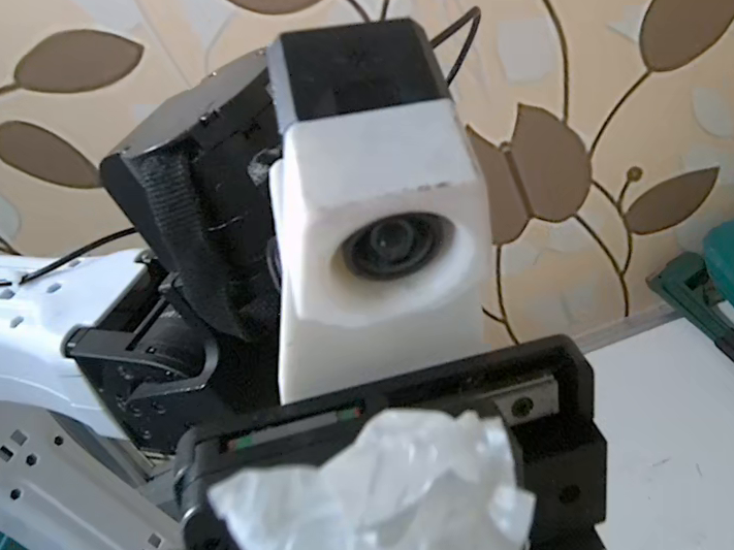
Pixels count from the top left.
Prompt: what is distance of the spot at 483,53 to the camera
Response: approx. 62 cm

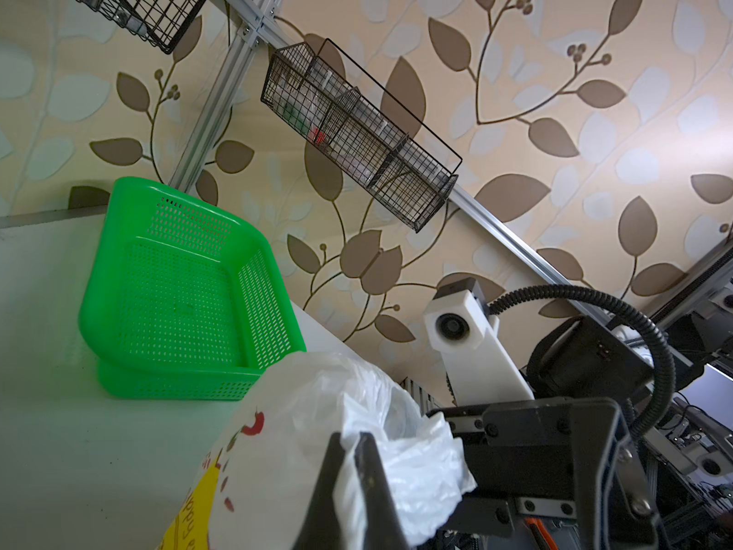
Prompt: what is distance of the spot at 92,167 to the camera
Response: approx. 49 cm

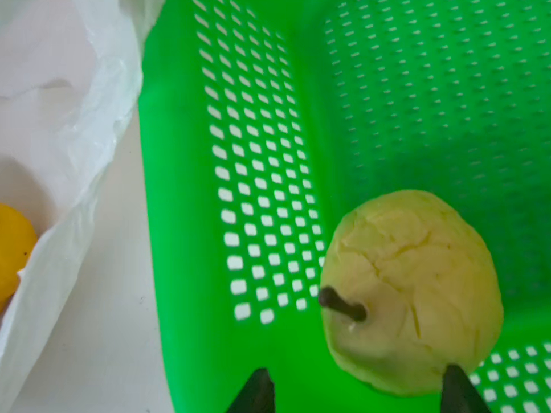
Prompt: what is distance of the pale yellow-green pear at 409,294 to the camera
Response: approx. 11 cm

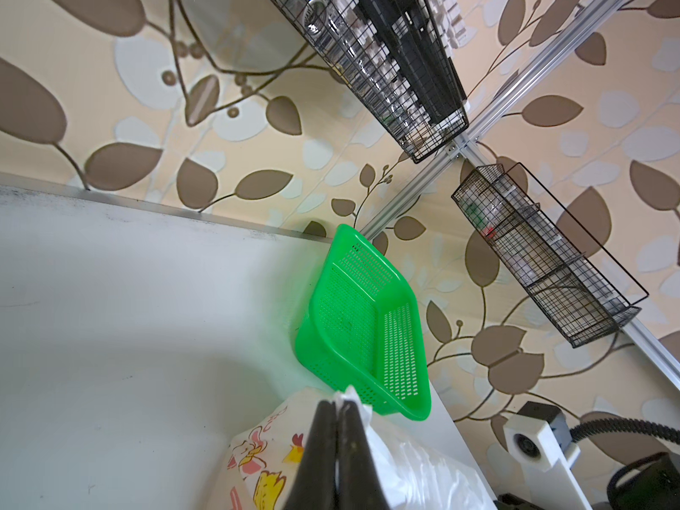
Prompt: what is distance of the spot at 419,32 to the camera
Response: approx. 27 cm

